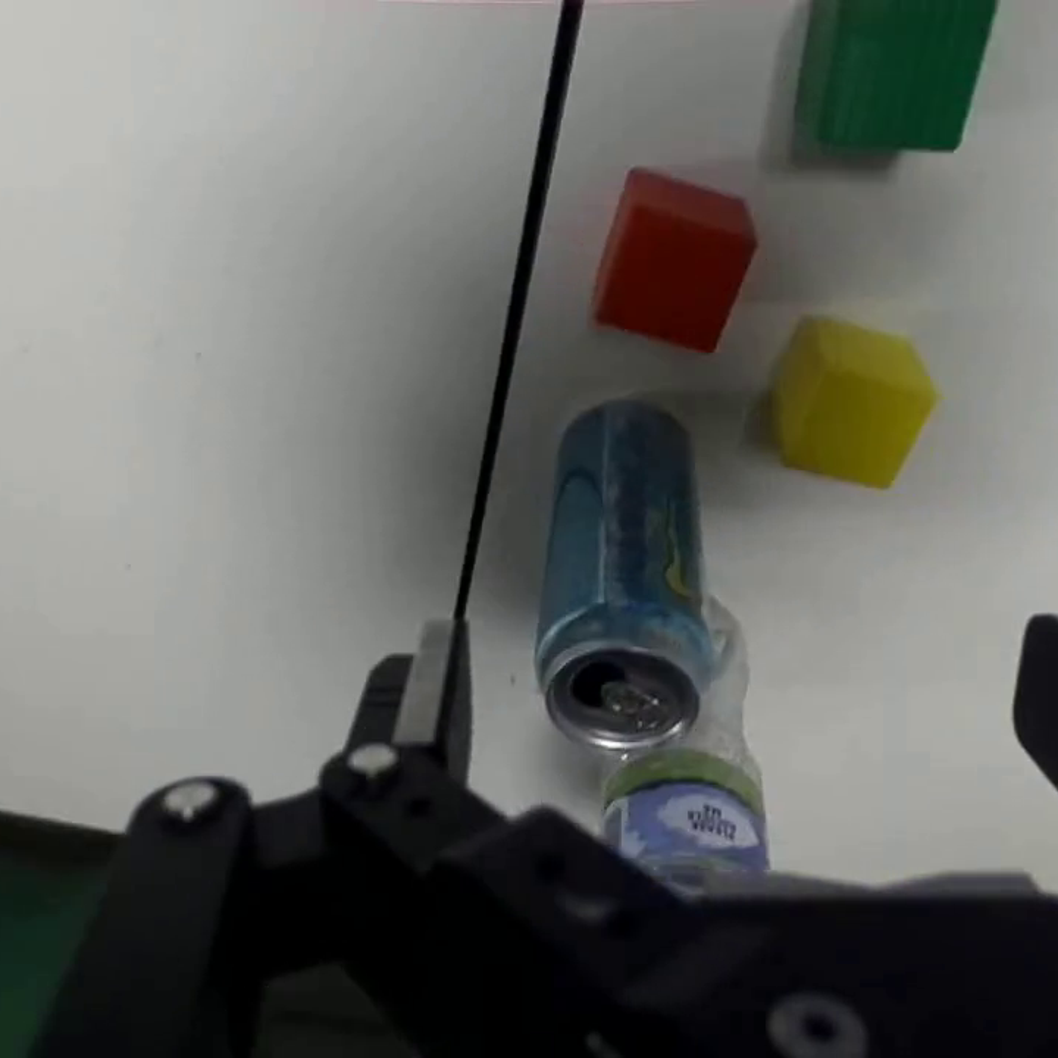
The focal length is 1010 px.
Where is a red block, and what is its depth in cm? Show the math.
Position in the image: (676, 265)
Endpoints: (605, 241), (742, 284)
Size in pixels = √((742 − 605)² + (284 − 241)²) = 144 px
True size ≈ 5.5 cm
Depth = focal length × true size / size in pixels = 1010 × 5.5 / 144 = 38.6 cm
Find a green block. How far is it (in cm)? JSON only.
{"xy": [897, 74], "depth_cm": 33.6}
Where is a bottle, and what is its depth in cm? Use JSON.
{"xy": [694, 828], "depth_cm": 39.9}
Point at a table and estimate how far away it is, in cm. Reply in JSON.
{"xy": [56, 443], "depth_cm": 50.9}
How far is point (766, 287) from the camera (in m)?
0.434
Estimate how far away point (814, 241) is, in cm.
42.0
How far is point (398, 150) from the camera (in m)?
0.411
